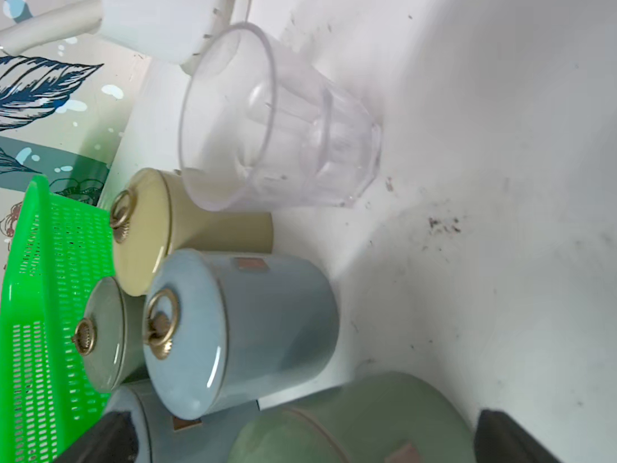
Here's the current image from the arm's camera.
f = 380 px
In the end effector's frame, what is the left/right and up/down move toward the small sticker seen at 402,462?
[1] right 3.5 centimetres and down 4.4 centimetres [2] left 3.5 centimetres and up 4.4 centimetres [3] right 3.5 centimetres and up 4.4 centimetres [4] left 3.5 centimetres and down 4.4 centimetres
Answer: 1
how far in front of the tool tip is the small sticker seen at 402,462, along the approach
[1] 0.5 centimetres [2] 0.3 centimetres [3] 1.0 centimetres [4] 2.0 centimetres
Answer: 4
